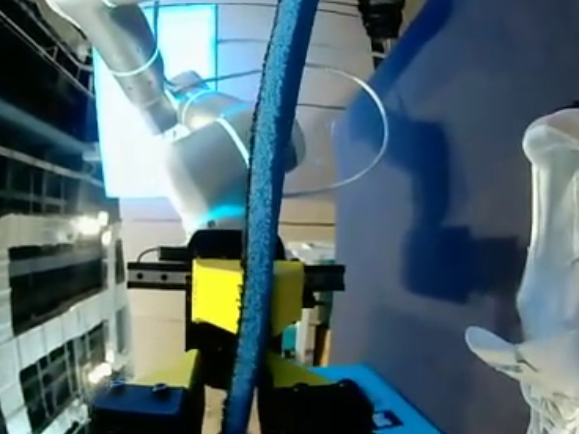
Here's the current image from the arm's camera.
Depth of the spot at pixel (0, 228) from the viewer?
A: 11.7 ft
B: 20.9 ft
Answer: A
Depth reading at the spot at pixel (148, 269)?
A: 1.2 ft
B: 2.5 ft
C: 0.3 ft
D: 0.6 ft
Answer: D
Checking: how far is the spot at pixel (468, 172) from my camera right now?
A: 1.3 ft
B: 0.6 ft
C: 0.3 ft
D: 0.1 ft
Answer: A
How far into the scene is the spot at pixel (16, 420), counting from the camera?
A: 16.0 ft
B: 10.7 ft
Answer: B
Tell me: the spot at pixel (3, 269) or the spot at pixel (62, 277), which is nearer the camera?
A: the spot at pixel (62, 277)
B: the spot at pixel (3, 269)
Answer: B
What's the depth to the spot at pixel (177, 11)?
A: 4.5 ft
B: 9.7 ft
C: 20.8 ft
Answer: A
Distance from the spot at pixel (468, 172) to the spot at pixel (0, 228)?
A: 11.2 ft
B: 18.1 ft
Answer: B
